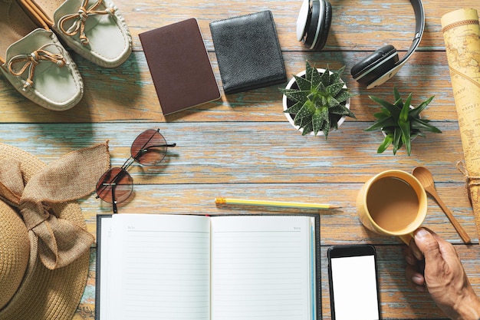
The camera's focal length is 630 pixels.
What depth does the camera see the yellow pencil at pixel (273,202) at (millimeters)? 950
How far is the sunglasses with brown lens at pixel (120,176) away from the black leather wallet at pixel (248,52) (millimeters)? 270
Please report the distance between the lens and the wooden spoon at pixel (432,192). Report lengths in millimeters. 959
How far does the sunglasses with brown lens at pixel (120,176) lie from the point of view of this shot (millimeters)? 956
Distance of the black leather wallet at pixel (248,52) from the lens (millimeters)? 958
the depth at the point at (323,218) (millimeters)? 961
